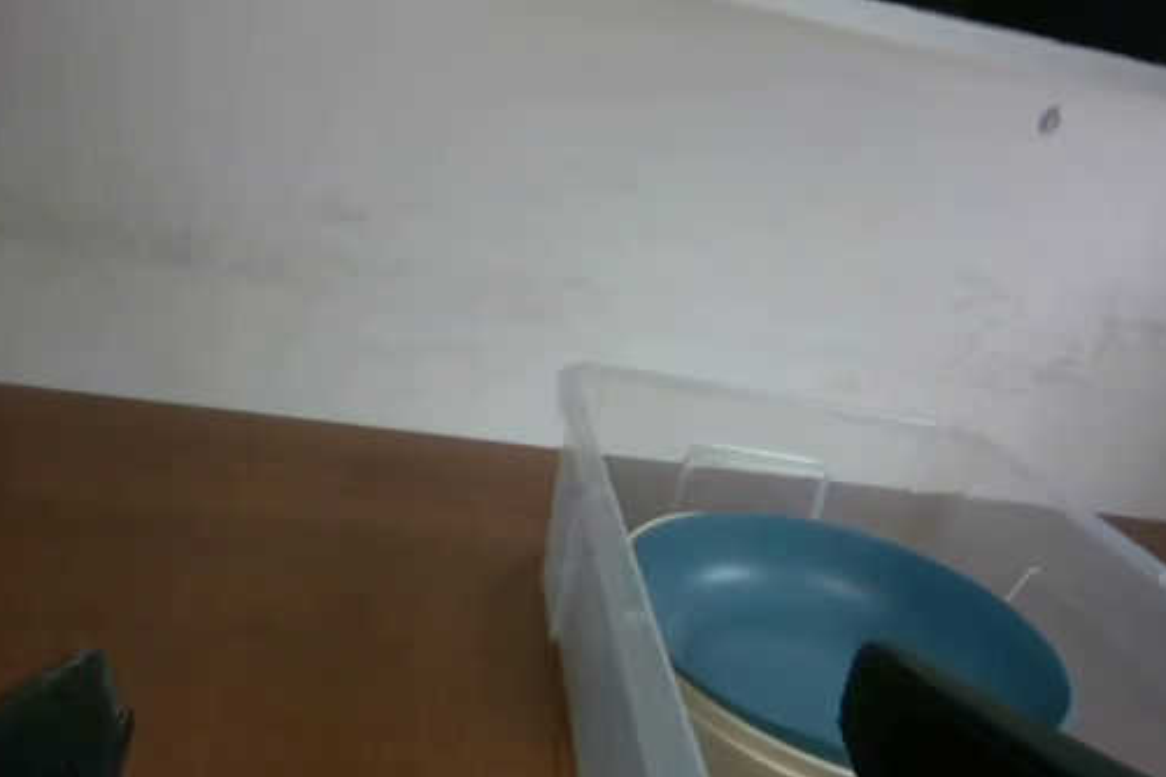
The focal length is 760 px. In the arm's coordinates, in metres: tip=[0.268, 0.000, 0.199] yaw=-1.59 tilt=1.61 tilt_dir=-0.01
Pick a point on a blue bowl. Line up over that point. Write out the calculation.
Blue bowl: pixel (776, 589)
Where the gripper would land: below the picture
Offset right in the picture ≈ 0.203 m
Offset up in the picture ≈ 0.299 m
Picture right, in the arm's axes = (cos(yaw), sin(yaw)) = (cos(-1.59), sin(-1.59)) = (-0.019, -1.000)
Picture up, in the arm's axes = (-sin(yaw), cos(yaw)) = (1.000, -0.019)
Move = offset right × picture right + offset up × picture up = 0.203 × (-0.019, -1.000) + 0.299 × (1.000, -0.019) = (0.295, -0.209) m
New position = tip + move = (0.268, 0.000) + (0.295, -0.209) = (0.563, -0.209) m
Length of the move = √(0.295² + (-0.209)²) = 0.362 m
Lined up already (within 0.02 m)? 0.362 ≥ 0.02, so no
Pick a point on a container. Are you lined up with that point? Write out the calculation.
Container: pixel (683, 447)
Where the gripper would land: below the picture
Offset right in the picture ≈ 0.143 m
Offset up in the picture ≈ 0.359 m
Picture right, in the arm's axes = (cos(yaw), sin(yaw)) = (cos(-1.59), sin(-1.59)) = (-0.019, -1.000)
Picture up, in the arm's axes = (-sin(yaw), cos(yaw)) = (1.000, -0.019)
Move = offset right × picture right + offset up × picture up = 0.143 × (-0.019, -1.000) + 0.359 × (1.000, -0.019) = (0.356, -0.150) m
New position = tip + move = (0.268, 0.000) + (0.356, -0.150) = (0.624, -0.150) m
Length of the move = √(0.356² + (-0.150)²) = 0.386 m
Lined up (within 0.02 m)? 0.386 ≥ 0.02, so no
